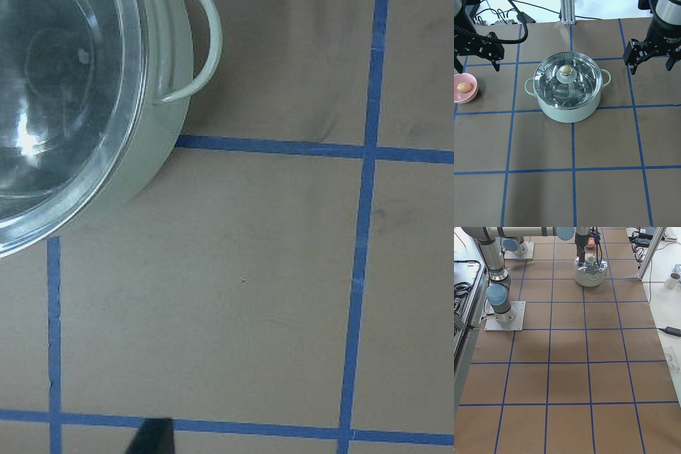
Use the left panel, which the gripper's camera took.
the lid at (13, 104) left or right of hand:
left
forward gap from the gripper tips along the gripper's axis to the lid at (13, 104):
9.5 in
